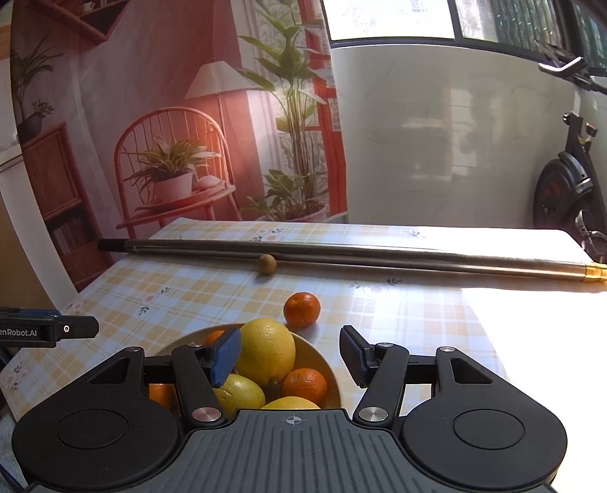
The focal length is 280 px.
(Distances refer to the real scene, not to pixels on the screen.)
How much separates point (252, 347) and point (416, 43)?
4.680 feet

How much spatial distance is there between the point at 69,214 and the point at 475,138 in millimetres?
1736

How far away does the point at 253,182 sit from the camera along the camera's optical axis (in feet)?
3.417

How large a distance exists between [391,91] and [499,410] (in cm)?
139.0

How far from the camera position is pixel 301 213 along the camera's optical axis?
3.850ft

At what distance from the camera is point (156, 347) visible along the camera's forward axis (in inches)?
11.78

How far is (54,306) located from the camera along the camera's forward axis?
91.7cm

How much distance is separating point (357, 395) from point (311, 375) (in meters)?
0.049

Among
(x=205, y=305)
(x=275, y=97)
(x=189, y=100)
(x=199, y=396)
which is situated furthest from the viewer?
(x=275, y=97)

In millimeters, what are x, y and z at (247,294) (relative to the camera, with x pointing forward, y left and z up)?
(366, 57, -38)

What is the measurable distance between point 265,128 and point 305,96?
21.1 centimetres

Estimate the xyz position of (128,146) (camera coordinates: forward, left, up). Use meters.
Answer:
(0.776, 0.543, 0.394)

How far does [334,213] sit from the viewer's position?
124.8cm

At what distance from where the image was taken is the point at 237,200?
1.043m

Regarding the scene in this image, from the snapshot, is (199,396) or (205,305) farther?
(205,305)

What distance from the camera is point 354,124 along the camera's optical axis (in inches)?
48.02

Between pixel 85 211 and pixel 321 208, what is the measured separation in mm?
950

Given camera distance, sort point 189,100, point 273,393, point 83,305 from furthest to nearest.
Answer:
point 189,100
point 83,305
point 273,393

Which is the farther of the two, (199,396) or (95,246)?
(95,246)

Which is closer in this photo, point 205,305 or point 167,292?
point 205,305

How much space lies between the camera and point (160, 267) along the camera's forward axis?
0.466m

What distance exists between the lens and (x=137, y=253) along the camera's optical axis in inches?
21.11

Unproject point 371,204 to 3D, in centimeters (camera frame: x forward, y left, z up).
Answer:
(141.4, -41.8, 31.6)
